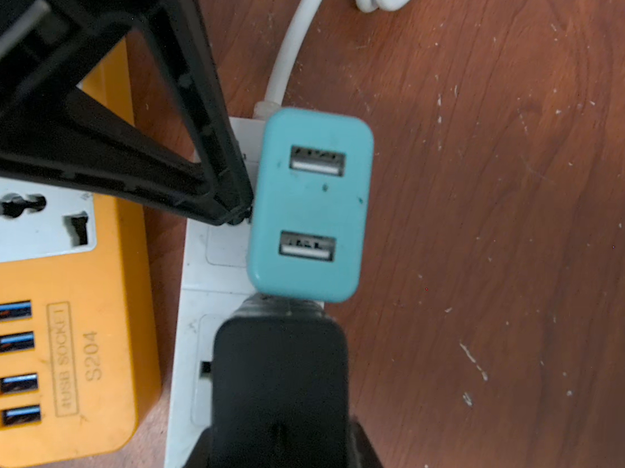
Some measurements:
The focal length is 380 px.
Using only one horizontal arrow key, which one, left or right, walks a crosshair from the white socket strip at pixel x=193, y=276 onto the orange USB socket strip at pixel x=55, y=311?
left

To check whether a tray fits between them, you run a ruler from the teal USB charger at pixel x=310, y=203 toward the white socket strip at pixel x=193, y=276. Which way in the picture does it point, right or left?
left

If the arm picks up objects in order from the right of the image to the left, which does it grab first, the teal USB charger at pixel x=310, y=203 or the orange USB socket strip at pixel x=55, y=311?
the teal USB charger

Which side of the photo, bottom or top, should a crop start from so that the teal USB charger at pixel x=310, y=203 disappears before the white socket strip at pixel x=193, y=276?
top

